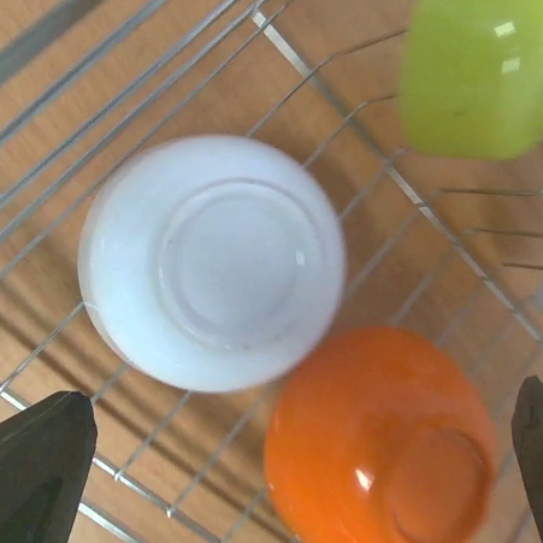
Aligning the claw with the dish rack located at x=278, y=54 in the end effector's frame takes 1 cm left and 6 cm up.
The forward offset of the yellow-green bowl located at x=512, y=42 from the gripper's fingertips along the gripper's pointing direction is 11 cm.
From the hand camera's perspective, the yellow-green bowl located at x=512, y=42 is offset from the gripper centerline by 7 cm up.
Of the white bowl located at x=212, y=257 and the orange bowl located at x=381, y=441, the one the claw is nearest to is the white bowl.
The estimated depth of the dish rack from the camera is 25 cm.
